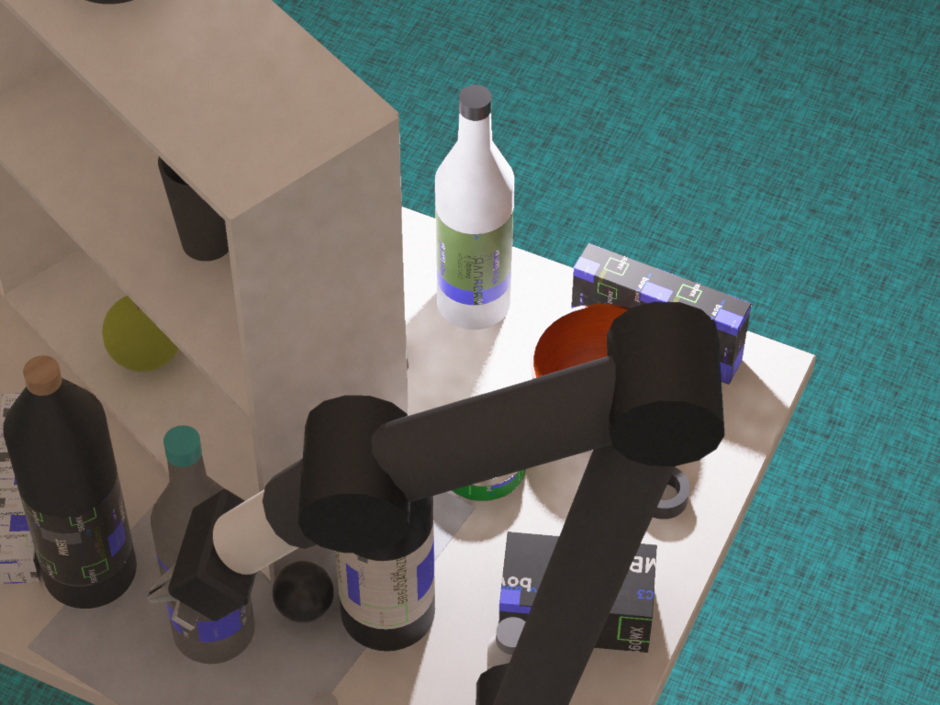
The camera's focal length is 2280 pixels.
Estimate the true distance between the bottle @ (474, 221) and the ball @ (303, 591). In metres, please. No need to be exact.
0.4
